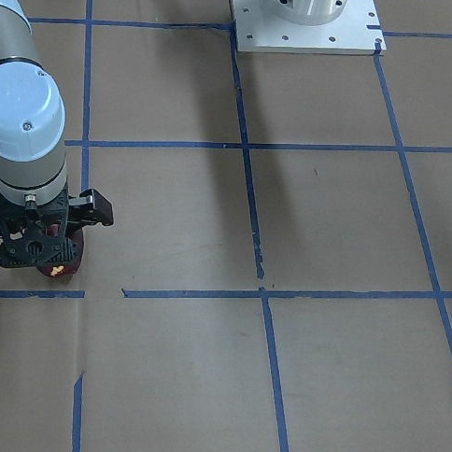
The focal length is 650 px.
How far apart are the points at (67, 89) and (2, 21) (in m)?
0.402
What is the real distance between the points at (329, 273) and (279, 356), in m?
0.140
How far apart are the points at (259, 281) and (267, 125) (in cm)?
26.0
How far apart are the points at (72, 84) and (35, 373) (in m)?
0.455
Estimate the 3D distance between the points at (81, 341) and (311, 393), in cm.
29.2
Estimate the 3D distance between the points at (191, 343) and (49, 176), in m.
0.322
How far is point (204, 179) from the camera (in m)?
0.945
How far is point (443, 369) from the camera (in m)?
0.827
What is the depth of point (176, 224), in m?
0.907
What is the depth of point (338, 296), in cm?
86.8
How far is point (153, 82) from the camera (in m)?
1.035
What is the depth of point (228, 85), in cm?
103.9
